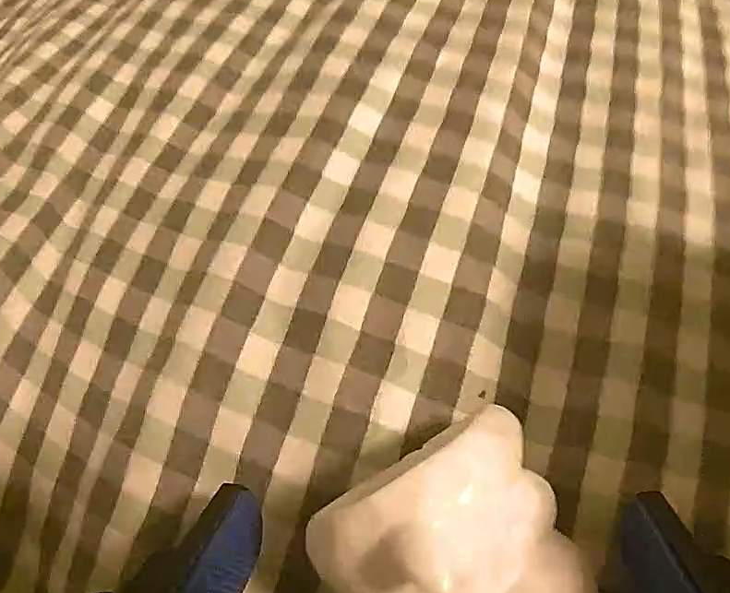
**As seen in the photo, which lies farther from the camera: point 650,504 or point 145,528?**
Point 145,528, it's more distant.

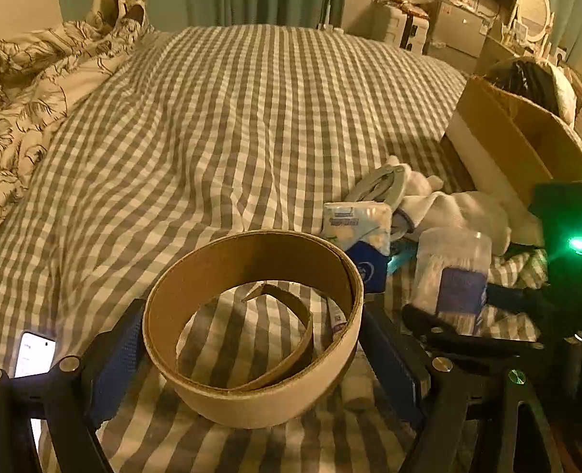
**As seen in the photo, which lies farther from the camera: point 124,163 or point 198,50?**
Point 198,50, it's more distant.

